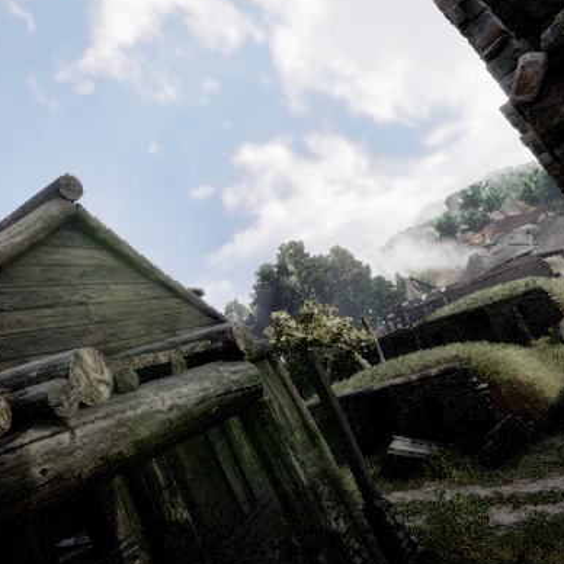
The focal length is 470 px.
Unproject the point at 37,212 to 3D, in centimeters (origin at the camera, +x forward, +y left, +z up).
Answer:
(613, 348, 98)

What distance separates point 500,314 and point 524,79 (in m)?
31.2

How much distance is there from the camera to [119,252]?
7527mm

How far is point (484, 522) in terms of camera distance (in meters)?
11.6

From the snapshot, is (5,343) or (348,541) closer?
(5,343)

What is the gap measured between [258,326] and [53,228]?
46224 millimetres

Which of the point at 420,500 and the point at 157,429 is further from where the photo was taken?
the point at 420,500

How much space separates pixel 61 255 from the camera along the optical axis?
21.4ft

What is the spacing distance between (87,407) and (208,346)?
197 cm

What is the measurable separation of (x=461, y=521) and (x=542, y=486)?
2.74 m

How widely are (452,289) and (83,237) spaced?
52381 millimetres

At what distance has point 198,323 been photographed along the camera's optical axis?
900 centimetres

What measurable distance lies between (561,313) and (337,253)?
152 feet

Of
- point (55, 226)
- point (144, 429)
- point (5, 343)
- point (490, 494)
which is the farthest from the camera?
point (490, 494)

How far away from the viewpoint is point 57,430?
3.01 meters

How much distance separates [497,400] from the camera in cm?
1899

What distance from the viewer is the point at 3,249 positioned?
5.50m

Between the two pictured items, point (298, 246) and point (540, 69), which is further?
point (298, 246)

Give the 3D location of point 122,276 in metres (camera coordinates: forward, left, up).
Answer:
(7.52, 2.69, 0.10)

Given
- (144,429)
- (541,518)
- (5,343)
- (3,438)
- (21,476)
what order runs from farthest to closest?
(541,518) > (5,343) > (144,429) > (3,438) > (21,476)

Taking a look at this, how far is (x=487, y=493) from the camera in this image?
44.6 feet

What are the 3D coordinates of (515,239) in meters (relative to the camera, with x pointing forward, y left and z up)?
(54.94, -25.25, 5.12)

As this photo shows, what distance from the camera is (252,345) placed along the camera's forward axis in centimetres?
564
